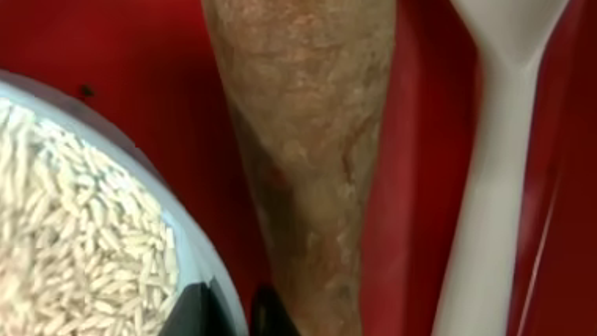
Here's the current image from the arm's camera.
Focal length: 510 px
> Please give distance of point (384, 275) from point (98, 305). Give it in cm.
7.1 centimeters
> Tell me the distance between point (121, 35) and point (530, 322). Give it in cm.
13.5 centimeters
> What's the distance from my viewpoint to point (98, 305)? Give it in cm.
10.6 centimeters
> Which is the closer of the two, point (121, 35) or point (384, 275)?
point (121, 35)
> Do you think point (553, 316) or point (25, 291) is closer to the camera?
point (25, 291)
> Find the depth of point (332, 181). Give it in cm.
9.4 centimeters
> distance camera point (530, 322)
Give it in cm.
15.5 centimeters
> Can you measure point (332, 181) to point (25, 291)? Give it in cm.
6.9 centimeters
